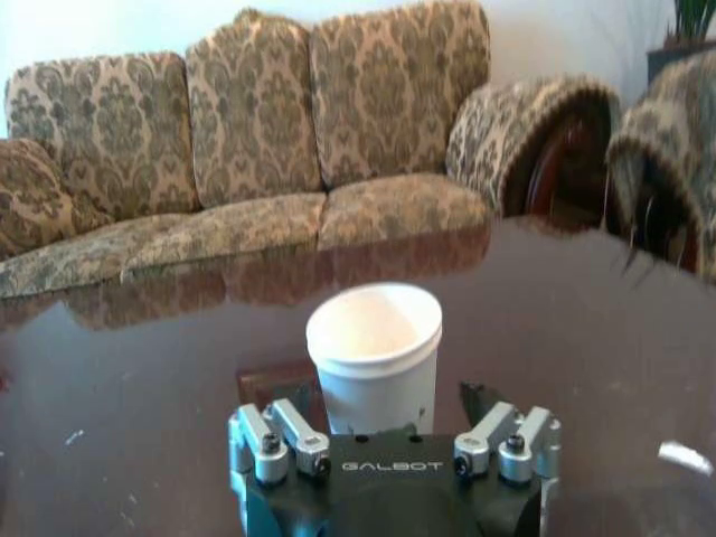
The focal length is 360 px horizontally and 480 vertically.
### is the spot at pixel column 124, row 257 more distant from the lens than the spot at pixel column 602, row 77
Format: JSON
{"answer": false}

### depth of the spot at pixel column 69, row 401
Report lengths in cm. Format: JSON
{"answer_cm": 37.8}

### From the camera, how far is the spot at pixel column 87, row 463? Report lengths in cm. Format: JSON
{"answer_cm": 29.2}

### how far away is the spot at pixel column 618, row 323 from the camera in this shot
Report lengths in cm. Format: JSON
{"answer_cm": 34.5}

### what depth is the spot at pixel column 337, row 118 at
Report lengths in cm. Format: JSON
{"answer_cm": 148.1}

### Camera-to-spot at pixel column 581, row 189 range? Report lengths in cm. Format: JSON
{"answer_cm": 102.8}

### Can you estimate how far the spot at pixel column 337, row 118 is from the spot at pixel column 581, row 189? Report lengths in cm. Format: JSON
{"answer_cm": 90.4}

